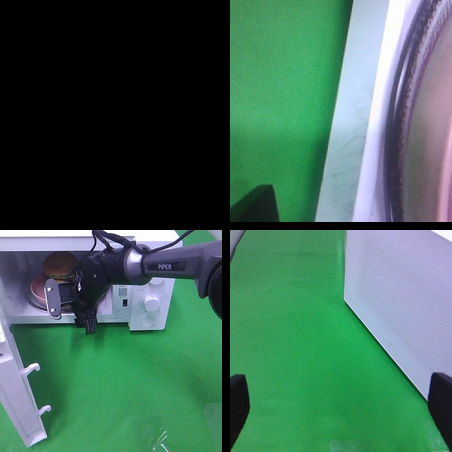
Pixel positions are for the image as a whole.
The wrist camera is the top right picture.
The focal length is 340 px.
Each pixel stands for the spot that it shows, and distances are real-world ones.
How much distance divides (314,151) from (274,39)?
0.055 meters

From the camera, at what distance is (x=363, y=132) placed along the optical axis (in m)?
0.129

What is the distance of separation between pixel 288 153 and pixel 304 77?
0.118ft

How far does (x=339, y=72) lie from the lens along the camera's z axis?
0.558 ft

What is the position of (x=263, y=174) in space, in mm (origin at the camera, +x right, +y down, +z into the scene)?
(-34, 28, 154)

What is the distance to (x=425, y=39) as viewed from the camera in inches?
4.91

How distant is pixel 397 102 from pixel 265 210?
0.059 meters

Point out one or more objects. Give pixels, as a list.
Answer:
- glass turntable (394, 135)

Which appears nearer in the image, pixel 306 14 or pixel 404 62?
pixel 404 62

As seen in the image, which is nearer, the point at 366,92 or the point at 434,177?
the point at 434,177

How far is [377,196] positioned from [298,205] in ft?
0.159

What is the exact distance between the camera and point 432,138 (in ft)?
0.334

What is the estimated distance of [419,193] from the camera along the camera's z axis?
0.107 metres

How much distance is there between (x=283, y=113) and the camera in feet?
0.513

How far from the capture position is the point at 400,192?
12.2 cm

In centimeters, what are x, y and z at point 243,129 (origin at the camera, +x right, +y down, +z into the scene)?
(-4.1, 0.8, 14.8)

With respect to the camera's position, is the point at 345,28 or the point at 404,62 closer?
the point at 404,62

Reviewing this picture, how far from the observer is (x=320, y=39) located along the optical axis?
0.534 ft
